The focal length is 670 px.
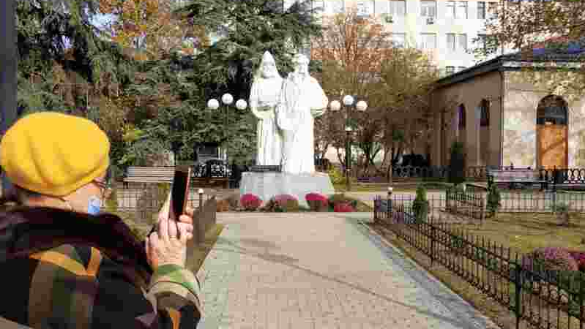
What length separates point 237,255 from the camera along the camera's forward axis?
1187 cm

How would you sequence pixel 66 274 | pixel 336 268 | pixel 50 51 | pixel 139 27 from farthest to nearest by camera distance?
pixel 139 27 → pixel 50 51 → pixel 336 268 → pixel 66 274

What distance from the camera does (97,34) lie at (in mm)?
30024

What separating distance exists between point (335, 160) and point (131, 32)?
27.2 meters

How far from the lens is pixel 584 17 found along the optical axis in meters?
18.3

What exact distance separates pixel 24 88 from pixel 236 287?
880 inches

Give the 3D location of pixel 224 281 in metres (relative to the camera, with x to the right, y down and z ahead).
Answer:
(-0.98, 1.68, 9.58)

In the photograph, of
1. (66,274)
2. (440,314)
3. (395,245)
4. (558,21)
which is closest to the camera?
(66,274)

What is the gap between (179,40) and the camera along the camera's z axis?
37267 mm

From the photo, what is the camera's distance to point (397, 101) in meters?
41.4

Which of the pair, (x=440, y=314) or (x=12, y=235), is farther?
(x=440, y=314)

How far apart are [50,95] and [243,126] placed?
8733 millimetres

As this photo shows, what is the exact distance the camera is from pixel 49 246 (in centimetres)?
180

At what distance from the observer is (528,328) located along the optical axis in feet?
23.5

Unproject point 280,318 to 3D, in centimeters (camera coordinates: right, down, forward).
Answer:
(-14, 171, 742)

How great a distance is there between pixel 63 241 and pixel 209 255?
10.1m

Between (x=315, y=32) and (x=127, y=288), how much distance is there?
31.7 metres

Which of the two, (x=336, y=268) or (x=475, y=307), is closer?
(x=475, y=307)

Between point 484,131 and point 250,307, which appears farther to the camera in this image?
point 484,131

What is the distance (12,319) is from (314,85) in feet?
68.4

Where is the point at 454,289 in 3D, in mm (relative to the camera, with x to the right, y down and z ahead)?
(2162, 1679, 9005)

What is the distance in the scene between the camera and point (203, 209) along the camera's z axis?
1365 centimetres

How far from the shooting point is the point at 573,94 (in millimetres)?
31868
